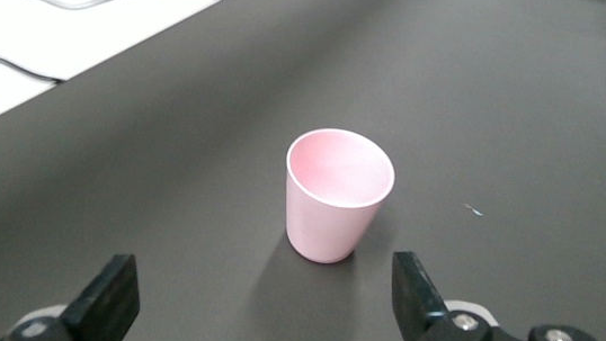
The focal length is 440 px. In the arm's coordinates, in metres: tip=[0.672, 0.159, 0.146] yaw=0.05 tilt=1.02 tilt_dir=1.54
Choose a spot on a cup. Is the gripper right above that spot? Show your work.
Cup: pixel (339, 173)
Going straight down, the gripper lands: below the image
Gap right in the image ≈ 0.058 m
Gap up in the image ≈ 0.156 m
Image right, in the arm's axes = (cos(yaw), sin(yaw)) = (cos(0.05), sin(0.05)) = (0.999, 0.050)
Image up, in the arm's axes = (-sin(yaw), cos(yaw)) = (-0.050, 0.999)
Move = gap right * image right + gap up * image up = 0.058 * (0.999, 0.050) + 0.156 * (-0.050, 0.999) = (0.050, 0.159) m
Target = tip + move = (0.672, 0.159) + (0.050, 0.159) = (0.722, 0.318) m
Distance to move = sqrt(0.050^2 + 0.159^2) = 0.167 m
Lined up (within 0.02 m)? 0.167 >= 0.02, so no
